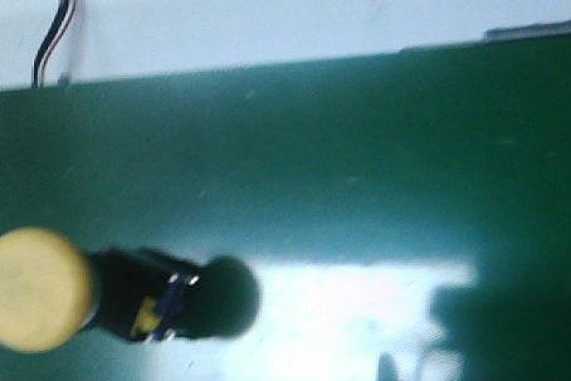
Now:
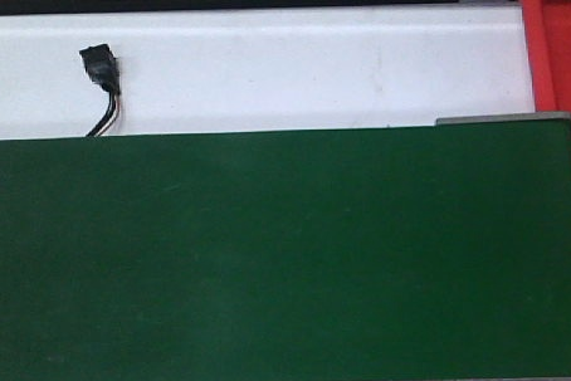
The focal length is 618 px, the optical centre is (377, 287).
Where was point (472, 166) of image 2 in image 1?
[541, 112]
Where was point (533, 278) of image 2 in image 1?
out of view
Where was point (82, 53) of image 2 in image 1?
out of view
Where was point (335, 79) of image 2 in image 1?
out of view
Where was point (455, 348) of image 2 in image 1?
out of view
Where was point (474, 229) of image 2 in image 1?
[541, 213]
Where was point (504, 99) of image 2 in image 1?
out of view
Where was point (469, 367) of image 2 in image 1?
out of view
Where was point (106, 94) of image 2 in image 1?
out of view
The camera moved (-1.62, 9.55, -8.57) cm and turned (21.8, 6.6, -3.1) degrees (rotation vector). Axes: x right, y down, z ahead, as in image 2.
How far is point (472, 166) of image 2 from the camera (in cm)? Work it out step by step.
Match in image 1: (541, 112)
Lens distortion: small
With the camera's turn undone = (541, 112) rotated by (-21.8, -6.6, 3.1) degrees = (465, 360)
Shift in y = 360 - 166 = 194 px
Pixels from centre = 360 - 287 = 73 px
Depth = (focal length * move down - pixels from centre * move ahead) / shift = (618 * 9.55 - 73 * (-8.57)) / 194 = (5901.9 - (-625.61)) / 194 = 6527.51 / 194 = 33.6 cm
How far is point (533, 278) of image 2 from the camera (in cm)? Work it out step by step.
Match in image 1: out of view, so can't triangulate
Estimated depth ≈ 30.7 cm
